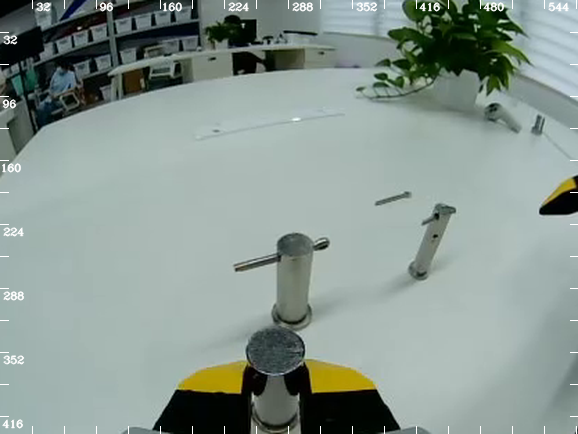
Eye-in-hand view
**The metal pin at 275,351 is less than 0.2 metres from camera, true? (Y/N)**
Y.

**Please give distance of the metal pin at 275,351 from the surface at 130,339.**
0.13 metres.

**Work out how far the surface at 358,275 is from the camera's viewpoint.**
0.22 metres.

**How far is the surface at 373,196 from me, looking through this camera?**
0.31 metres.

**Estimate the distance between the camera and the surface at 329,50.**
2.86 metres.

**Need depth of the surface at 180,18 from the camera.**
3.73 metres.

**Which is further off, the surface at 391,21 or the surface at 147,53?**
The surface at 147,53.

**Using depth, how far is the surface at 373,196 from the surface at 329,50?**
3.16 metres.

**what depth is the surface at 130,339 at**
0.17 metres.

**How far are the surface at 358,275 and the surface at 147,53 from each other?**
4.91 metres.

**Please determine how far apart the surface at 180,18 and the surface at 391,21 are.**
3.26 metres.

